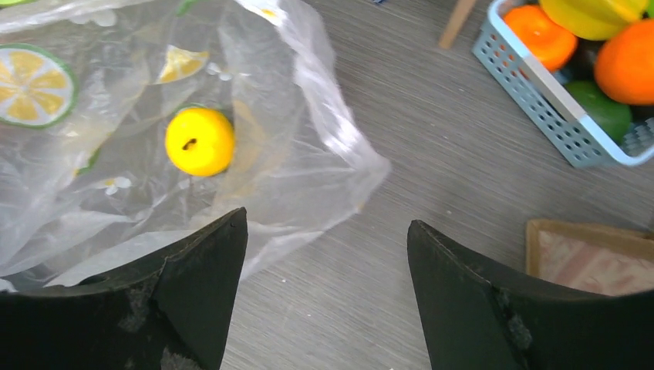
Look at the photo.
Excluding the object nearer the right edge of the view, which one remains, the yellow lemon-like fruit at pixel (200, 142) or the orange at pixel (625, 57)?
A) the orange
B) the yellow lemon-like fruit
B
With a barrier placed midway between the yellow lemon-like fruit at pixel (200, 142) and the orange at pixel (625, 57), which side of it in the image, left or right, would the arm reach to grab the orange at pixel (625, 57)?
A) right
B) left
A
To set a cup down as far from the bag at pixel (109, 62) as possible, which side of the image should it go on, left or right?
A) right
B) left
A
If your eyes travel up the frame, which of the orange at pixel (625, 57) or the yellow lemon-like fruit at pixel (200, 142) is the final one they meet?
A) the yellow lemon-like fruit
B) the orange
B
